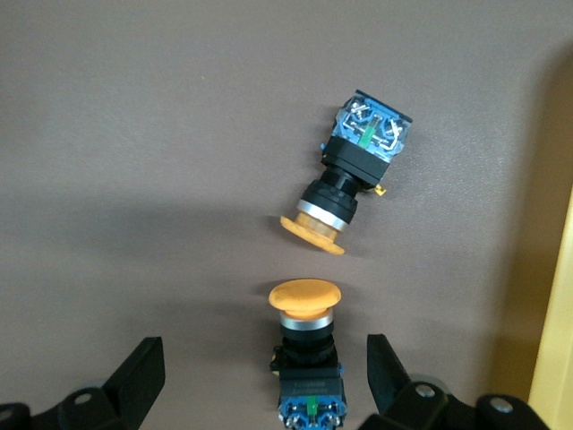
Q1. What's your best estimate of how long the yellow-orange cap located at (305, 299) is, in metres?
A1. At its longest, the yellow-orange cap located at (305, 299) measures roughly 0.037 metres.

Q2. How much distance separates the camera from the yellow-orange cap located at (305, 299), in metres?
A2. In camera coordinates, the yellow-orange cap located at (305, 299) has a depth of 0.178 metres.

